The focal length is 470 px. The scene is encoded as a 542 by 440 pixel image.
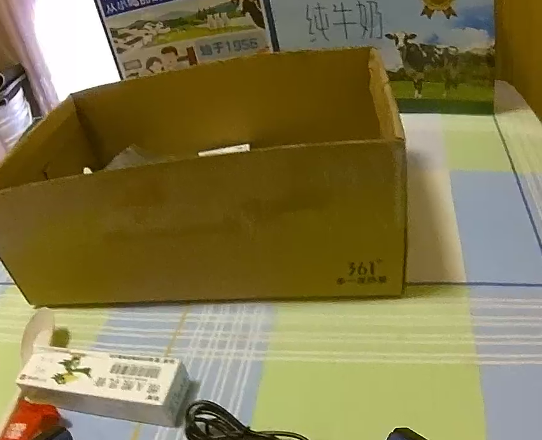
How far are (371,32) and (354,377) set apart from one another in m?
0.42

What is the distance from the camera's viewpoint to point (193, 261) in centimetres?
34.6

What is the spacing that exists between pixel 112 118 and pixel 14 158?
0.14 m

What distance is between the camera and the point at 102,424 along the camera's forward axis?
11.35 inches

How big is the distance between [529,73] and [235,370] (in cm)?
66.1

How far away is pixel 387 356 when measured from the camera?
30.5 cm

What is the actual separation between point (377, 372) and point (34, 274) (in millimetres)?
292

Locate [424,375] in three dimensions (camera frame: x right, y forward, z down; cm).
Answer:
(10.2, 28.8, 9.7)

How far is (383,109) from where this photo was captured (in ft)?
1.19

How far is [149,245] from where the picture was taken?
1.119 ft

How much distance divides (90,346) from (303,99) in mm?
313

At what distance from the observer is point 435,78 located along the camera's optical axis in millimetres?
565

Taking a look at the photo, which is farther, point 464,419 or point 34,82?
point 34,82

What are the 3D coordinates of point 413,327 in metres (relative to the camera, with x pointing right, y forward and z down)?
(0.102, 0.323, 0.073)

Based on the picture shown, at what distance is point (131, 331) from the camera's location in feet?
1.19

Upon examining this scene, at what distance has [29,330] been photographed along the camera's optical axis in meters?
0.36

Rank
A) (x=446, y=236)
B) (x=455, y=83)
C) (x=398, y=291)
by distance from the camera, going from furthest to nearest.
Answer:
1. (x=455, y=83)
2. (x=446, y=236)
3. (x=398, y=291)

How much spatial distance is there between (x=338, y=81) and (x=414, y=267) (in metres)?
0.20

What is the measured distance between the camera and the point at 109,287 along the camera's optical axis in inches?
14.78

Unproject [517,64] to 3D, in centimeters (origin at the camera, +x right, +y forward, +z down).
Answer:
(38.8, 65.9, -26.3)

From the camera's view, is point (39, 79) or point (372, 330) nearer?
point (372, 330)

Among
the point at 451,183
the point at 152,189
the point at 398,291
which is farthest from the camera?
the point at 451,183

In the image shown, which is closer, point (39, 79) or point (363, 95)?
point (363, 95)
